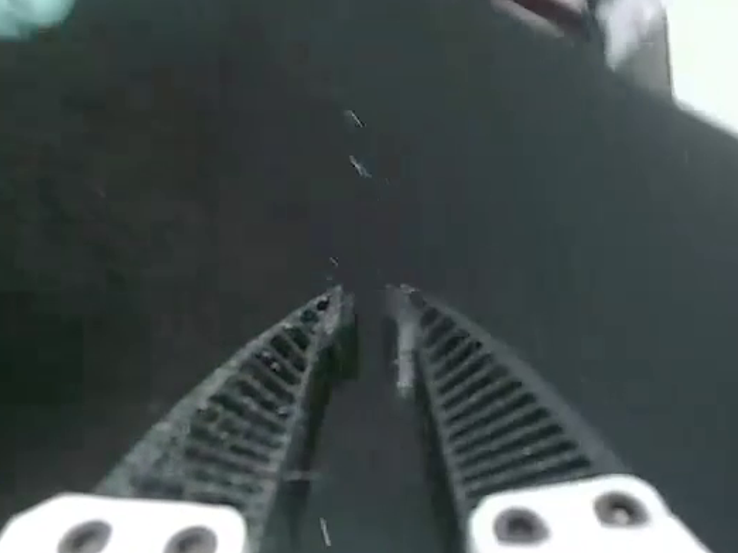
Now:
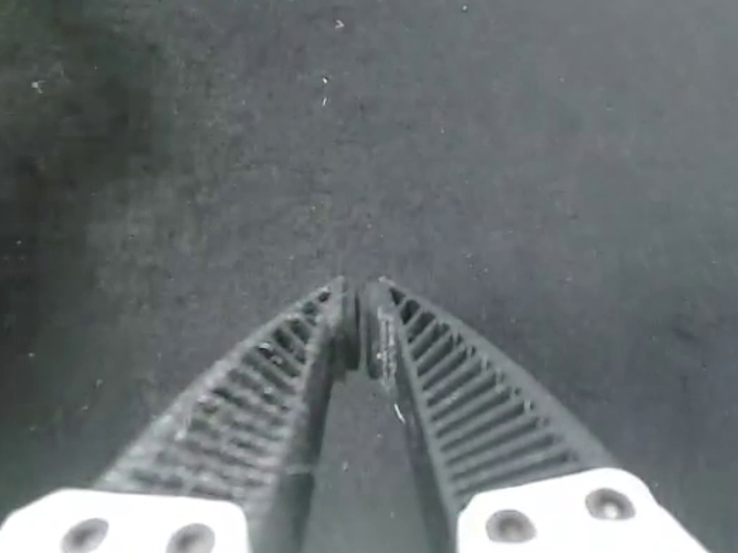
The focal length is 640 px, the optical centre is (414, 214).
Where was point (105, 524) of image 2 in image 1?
on the gripper
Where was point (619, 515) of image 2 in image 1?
on the gripper
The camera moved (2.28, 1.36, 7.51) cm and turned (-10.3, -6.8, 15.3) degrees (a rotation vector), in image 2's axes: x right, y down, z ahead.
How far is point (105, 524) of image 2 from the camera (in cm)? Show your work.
Same point in image 1: it moves with the camera, so can't triangulate
Depth ~ 7.1 cm
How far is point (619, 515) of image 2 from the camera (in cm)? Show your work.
Same point in image 1: it moves with the camera, so can't triangulate
Depth ~ 7.6 cm
